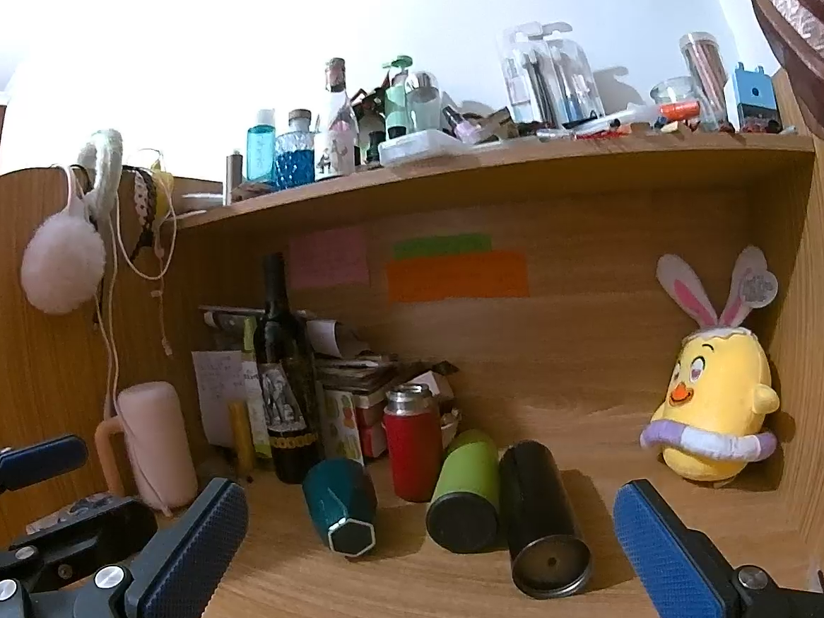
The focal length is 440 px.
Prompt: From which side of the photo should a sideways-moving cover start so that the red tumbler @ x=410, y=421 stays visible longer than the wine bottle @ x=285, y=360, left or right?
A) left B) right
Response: A

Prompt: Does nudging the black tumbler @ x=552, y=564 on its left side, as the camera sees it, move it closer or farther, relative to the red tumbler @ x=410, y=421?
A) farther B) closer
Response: A

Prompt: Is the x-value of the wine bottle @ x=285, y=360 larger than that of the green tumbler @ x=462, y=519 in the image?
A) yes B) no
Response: B

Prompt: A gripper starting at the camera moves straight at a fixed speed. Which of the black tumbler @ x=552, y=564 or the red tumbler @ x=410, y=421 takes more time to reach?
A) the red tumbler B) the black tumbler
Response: A

